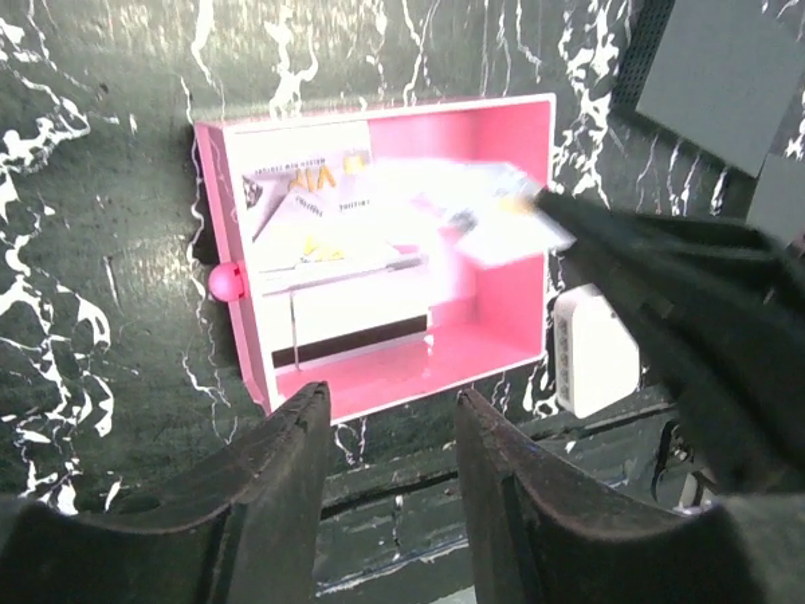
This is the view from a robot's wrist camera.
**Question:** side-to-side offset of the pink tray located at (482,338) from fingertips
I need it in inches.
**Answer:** Right 2.2 in.

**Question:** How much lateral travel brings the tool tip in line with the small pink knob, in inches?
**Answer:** Left 3.1 in.

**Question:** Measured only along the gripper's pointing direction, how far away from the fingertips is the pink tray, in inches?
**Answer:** Roughly 6.0 in.

